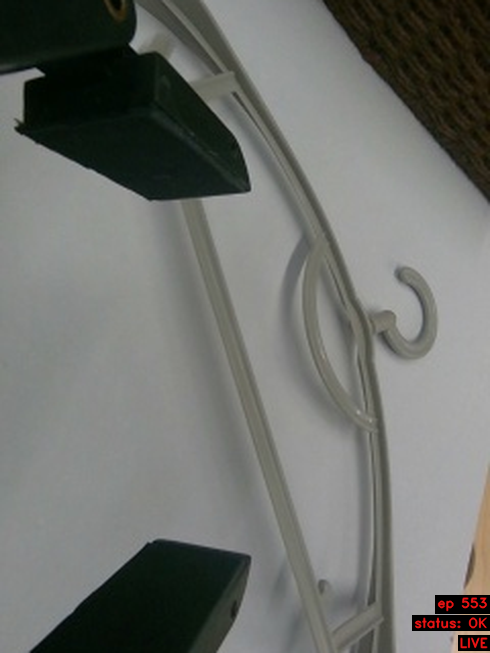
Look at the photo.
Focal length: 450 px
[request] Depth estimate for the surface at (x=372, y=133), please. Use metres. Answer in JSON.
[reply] {"answer_m": 0.320}
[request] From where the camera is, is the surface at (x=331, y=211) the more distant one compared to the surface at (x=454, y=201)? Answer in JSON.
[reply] {"answer": false}
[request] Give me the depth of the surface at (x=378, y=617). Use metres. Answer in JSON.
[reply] {"answer_m": 0.246}
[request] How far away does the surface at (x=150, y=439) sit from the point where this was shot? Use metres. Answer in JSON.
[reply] {"answer_m": 0.209}
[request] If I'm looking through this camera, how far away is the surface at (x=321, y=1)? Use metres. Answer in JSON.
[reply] {"answer_m": 0.309}
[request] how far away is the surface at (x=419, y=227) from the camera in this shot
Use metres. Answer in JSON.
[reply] {"answer_m": 0.334}
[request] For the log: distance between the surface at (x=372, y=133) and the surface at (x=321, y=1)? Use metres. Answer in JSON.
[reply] {"answer_m": 0.097}
